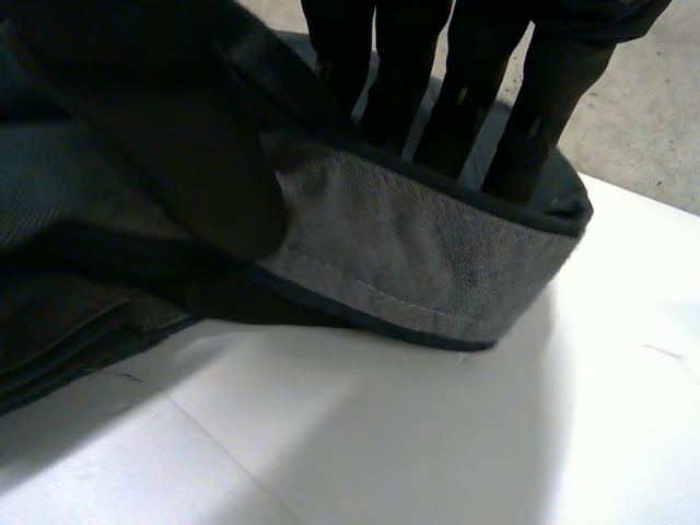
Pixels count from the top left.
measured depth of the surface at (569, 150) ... 49.7 cm
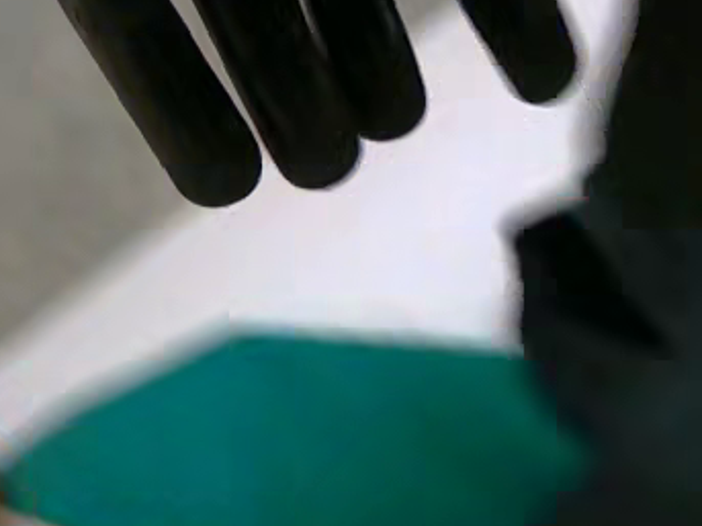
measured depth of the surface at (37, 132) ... 57.8 cm
